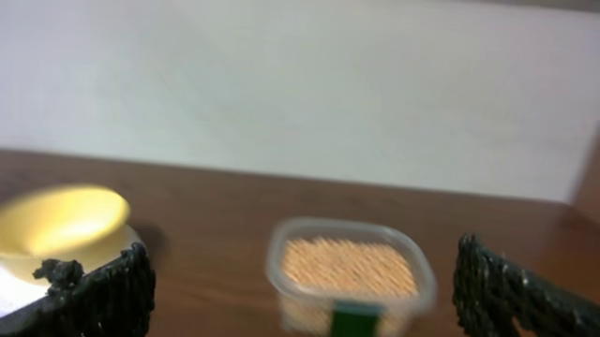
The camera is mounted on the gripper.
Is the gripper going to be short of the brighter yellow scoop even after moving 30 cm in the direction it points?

No.

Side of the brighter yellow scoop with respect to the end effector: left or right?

Left.

